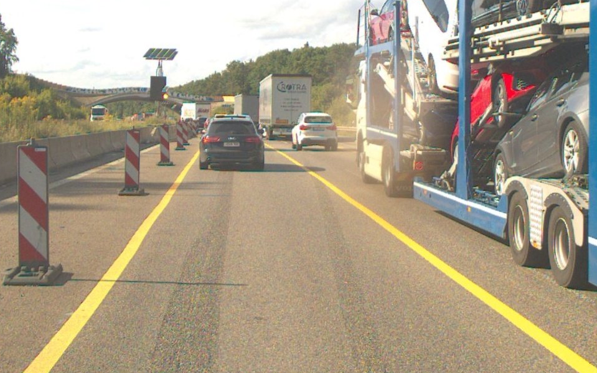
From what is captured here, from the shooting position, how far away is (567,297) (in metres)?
8.88

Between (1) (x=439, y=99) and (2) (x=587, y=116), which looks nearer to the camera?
(2) (x=587, y=116)

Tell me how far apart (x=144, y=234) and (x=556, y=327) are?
6565 mm

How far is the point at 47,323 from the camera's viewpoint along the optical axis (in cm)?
742

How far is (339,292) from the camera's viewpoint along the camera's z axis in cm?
904

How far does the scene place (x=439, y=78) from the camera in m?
17.2

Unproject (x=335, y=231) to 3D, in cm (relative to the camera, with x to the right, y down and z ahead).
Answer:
(50, 58, 1370)

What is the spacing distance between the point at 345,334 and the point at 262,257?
3.88 meters

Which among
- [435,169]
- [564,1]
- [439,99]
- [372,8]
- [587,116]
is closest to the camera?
[587,116]

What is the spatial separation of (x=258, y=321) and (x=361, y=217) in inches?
324

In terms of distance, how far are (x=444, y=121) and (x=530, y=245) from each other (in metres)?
6.81

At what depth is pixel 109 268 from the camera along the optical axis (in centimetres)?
1002

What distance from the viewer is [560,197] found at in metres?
9.64

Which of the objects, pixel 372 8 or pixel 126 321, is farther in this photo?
pixel 372 8

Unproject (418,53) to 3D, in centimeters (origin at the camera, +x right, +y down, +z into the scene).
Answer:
(203, -216, 1702)

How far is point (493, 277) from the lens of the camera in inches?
391

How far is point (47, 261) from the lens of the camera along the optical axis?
9.38 metres

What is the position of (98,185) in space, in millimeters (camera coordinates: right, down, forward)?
(-4371, -30, 21825)

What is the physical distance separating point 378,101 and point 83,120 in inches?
839

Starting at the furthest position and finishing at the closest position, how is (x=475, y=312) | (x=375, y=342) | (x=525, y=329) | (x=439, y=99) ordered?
1. (x=439, y=99)
2. (x=475, y=312)
3. (x=525, y=329)
4. (x=375, y=342)

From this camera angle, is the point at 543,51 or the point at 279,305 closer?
the point at 279,305

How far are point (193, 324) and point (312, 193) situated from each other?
493 inches

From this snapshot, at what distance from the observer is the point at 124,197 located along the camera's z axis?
18.8 metres
